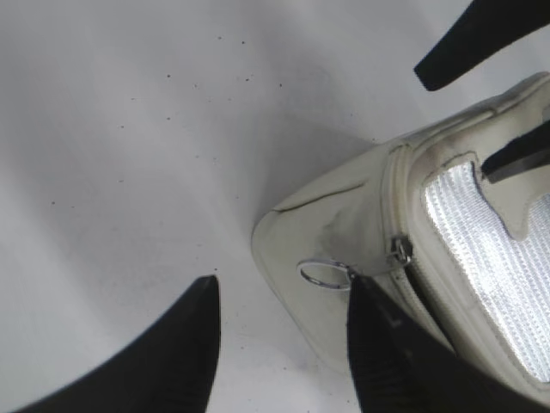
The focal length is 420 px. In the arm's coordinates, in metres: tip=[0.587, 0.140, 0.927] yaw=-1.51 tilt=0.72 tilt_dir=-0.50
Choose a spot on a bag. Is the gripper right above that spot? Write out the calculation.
Bag: at (438, 214)
Spot straight below the gripper: (171, 301)
Error right in the picture ≈ 0.084 m
Error up in the picture ≈ 0.039 m
Picture right, in the arm's axes = (cos(yaw), sin(yaw)) = (cos(-1.51), sin(-1.51)) = (0.061, -0.998)
Picture up, in the arm's axes = (-sin(yaw), cos(yaw)) = (0.998, 0.061)
Move = error right × picture right + error up × picture up = 0.084 × (0.061, -0.998) + 0.039 × (0.998, 0.061) = (0.044, -0.081) m
New position = tip + move = (0.587, 0.140) + (0.044, -0.081) = (0.631, 0.059) m
Distance to move = √(0.044² + (-0.081)²) = 0.092 m
Lined up (within 0.02 m)? 0.092 ≥ 0.02, so no
